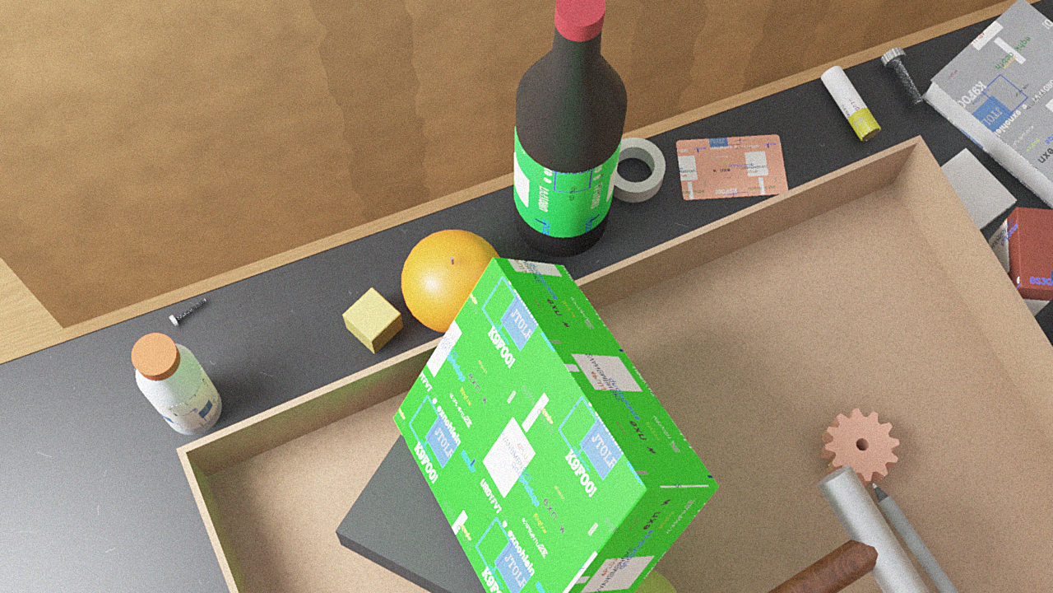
Question: Can you see whether the bottle at column 568, row 136 or the point at column 301, row 377 is farther from the camera?
Answer: The point at column 301, row 377

Question: Can you see whether the box at column 549, row 441 or the bolt at column 186, row 312 is farther from the camera?
Answer: The bolt

Question: Can you see whether the point at column 985, row 460 or the point at column 98, row 114 is farther from the camera?
Answer: The point at column 98, row 114

Question: Can you see whether the point at column 895, row 44 or the point at column 1021, row 357 is farther from the camera?
Answer: The point at column 895, row 44

Question: I want to know how far the box at column 549, row 441 is from the bottle at column 568, row 136.
Answer: Approx. 20.4 centimetres

